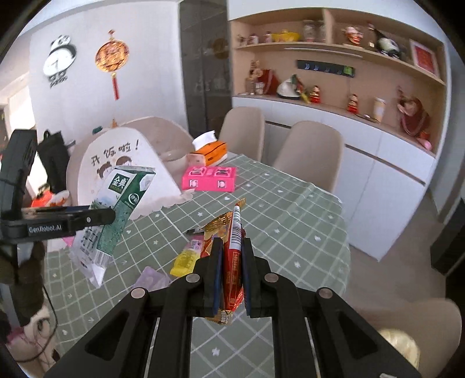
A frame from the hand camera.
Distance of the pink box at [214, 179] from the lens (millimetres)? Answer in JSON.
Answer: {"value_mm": 565}
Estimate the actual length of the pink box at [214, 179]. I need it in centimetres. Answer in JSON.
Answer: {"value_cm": 17.3}
